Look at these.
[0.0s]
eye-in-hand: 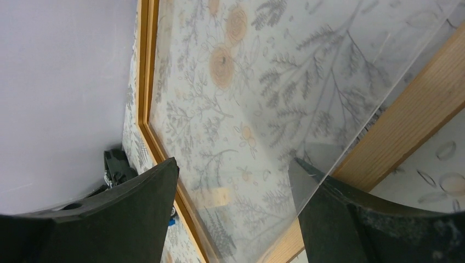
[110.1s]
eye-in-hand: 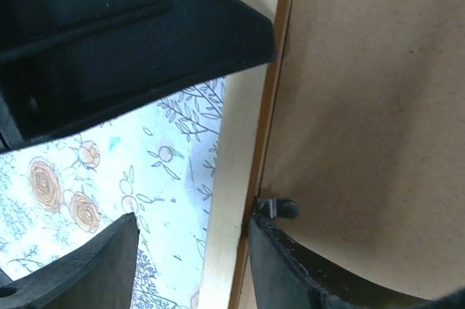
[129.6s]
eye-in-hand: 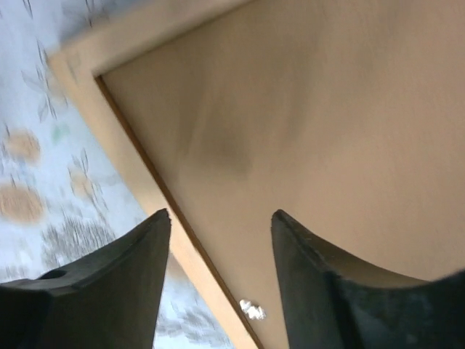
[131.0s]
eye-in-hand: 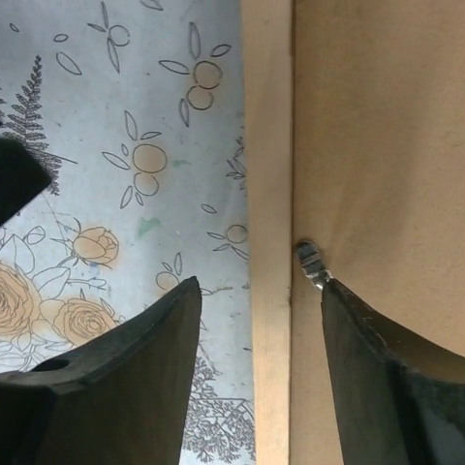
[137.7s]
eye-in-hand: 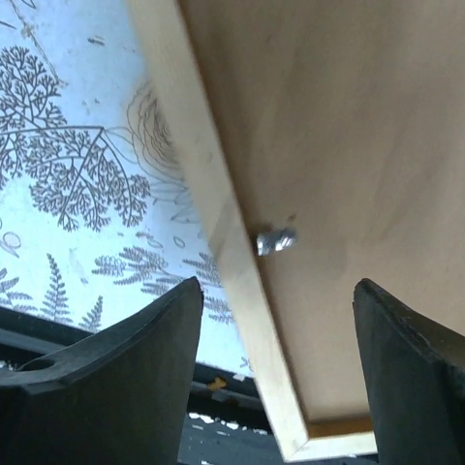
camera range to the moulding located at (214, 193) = 0.153 m
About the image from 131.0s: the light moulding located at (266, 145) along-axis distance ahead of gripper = 0.028 m
